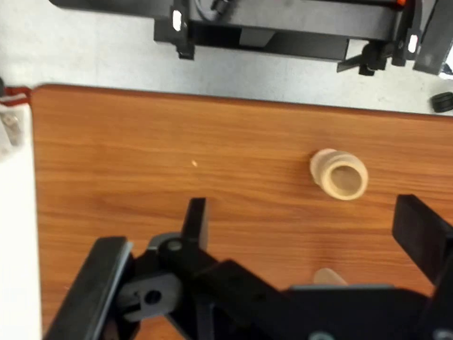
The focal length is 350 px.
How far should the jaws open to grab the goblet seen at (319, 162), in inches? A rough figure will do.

Maybe 2 in.

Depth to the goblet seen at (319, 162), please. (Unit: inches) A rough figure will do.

Estimated at 16 in.

